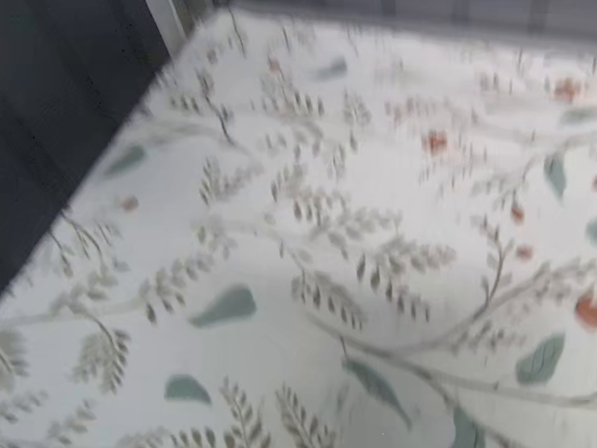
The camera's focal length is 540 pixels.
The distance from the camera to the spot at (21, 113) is 36.1 centimetres.
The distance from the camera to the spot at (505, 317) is 23.9 centimetres.
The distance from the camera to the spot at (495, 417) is 21.5 centimetres.
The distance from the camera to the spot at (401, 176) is 30.0 centimetres.
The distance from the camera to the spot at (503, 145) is 29.8 centimetres.
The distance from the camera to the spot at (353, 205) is 29.5 centimetres.
